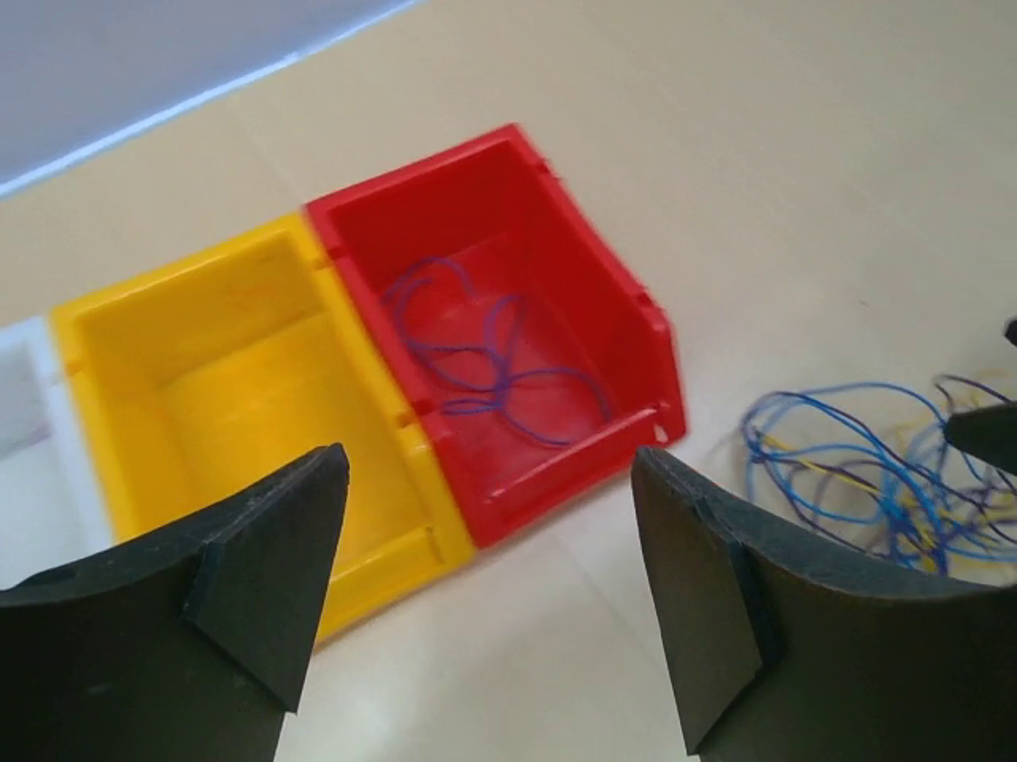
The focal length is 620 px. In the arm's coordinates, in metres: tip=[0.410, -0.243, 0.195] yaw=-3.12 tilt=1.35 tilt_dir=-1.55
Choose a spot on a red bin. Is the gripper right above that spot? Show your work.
Red bin: pixel (604, 304)
Going straight down, the gripper lands at: (501, 580)
Offset right in the image ~ 0.053 m
Offset up in the image ~ 0.123 m
Image right, in the arm's axes = (cos(yaw), sin(yaw)) = (cos(-3.12), sin(-3.12)) = (-1.000, -0.022)
Image up, in the arm's axes = (-sin(yaw), cos(yaw)) = (0.022, -1.000)
Move = offset right * image right + offset up * image up = 0.053 * (-1.000, -0.022) + 0.123 * (0.022, -1.000) = (-0.050, -0.124) m
Goal = tip + move = (0.410, -0.243) + (-0.050, -0.124) = (0.360, -0.367) m
Length of the move = sqrt((-0.050)**2 + (-0.124)**2) = 0.134 m
Lined up (within 0.02 m)? 0.134 >= 0.02, so no
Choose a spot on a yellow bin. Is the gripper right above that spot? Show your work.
Yellow bin: pixel (224, 383)
Going straight down, the gripper lands at: (501, 580)
Offset right in the image ~ -0.154 m
Offset up in the image ~ 0.105 m
Image right, in the arm's axes = (cos(yaw), sin(yaw)) = (cos(-3.12), sin(-3.12)) = (-1.000, -0.022)
Image up, in the arm's axes = (-sin(yaw), cos(yaw)) = (0.022, -1.000)
Move = offset right * image right + offset up * image up = -0.154 * (-1.000, -0.022) + 0.105 * (0.022, -1.000) = (0.156, -0.102) m
Goal = tip + move = (0.410, -0.243) + (0.156, -0.102) = (0.566, -0.345) m
Length of the move = sqrt(0.156**2 + (-0.102)**2) = 0.186 m
Lined up (within 0.02 m)? 0.186 >= 0.02, so no
